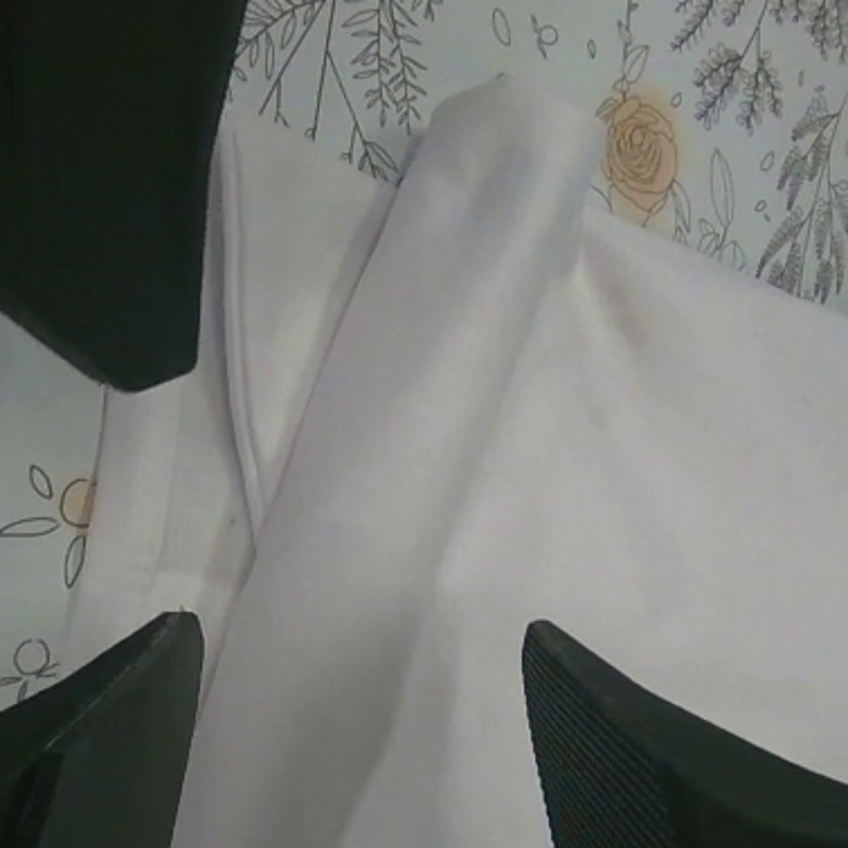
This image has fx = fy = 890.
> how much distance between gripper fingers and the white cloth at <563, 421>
8.4 cm
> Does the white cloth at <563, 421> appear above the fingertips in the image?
yes
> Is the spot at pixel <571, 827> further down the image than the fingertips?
yes
